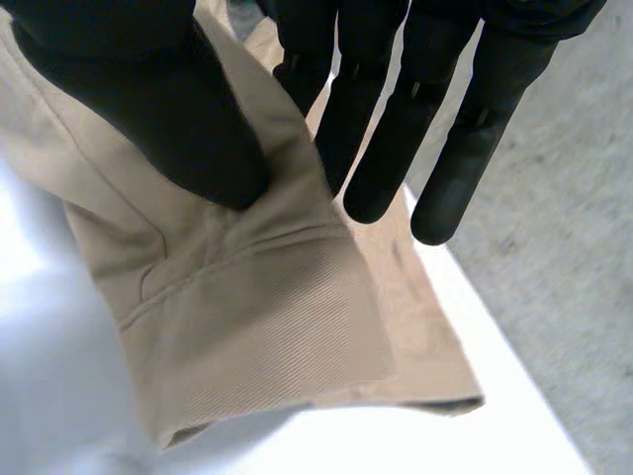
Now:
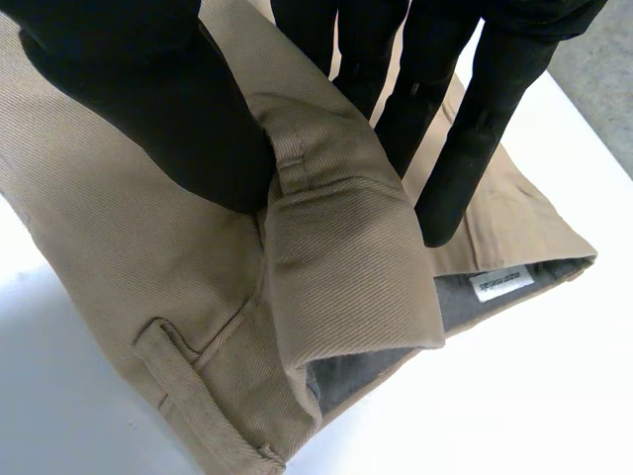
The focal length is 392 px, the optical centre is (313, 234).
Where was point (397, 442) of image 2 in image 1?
out of view
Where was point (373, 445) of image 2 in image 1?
out of view
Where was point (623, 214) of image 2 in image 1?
[487, 376]
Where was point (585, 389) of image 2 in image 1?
out of view
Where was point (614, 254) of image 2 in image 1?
[474, 443]
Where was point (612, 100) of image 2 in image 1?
[477, 242]
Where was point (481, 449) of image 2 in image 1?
out of view
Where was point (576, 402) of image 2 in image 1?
out of view
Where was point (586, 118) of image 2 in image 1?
[454, 256]
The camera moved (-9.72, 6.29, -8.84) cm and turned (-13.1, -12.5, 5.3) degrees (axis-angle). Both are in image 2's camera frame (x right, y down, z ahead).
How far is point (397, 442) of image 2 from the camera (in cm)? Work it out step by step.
Match in image 1: out of view, so can't triangulate
Depth ≈ 17.5 cm
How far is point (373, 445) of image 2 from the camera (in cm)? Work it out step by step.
Match in image 1: out of view, so can't triangulate
Depth ≈ 16.9 cm
